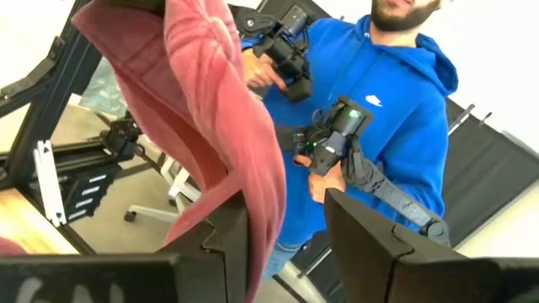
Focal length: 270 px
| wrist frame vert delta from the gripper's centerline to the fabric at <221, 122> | up by 3 centimeters |
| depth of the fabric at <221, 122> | 10 centimeters |
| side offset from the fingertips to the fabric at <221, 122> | left by 3 centimeters |
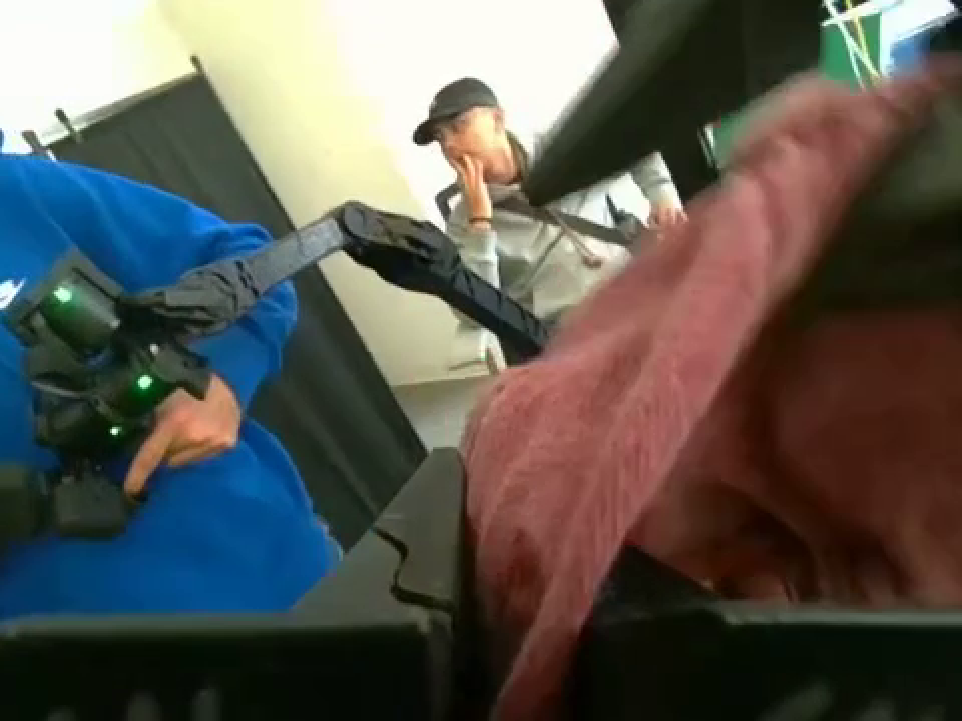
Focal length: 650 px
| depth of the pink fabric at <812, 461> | 12 centimeters |
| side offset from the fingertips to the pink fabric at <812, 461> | right by 6 centimeters |
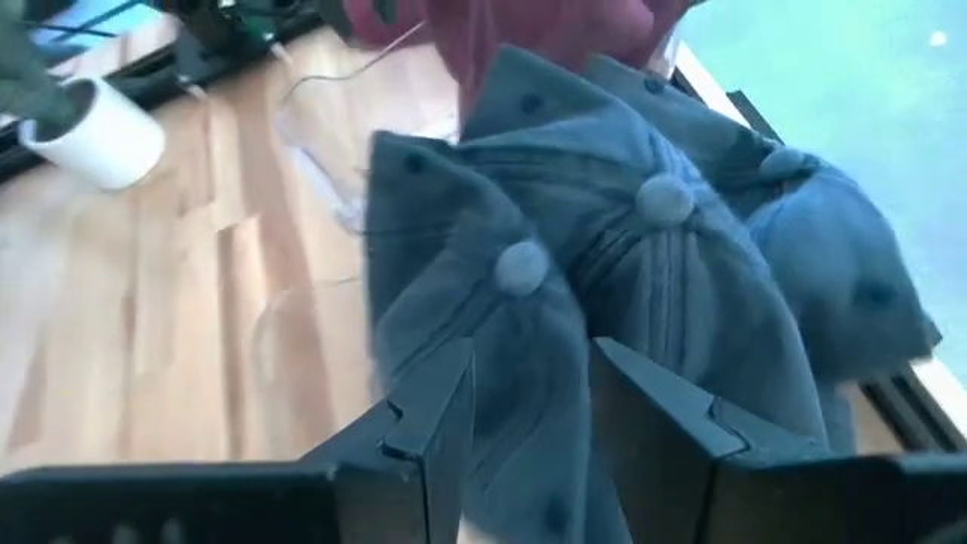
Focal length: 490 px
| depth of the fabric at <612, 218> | 16 centimeters |
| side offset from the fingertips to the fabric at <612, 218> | right by 3 centimeters |
